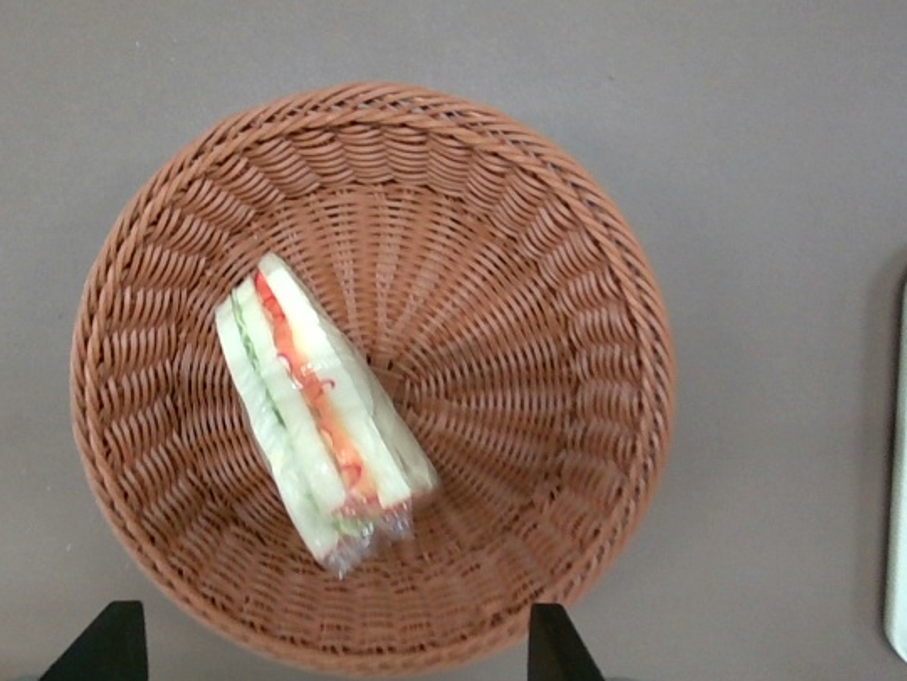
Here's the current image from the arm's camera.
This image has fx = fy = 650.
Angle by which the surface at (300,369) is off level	41 degrees
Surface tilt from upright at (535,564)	30 degrees
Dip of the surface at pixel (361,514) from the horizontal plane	17 degrees
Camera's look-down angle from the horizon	81 degrees
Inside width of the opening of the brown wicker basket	272 mm
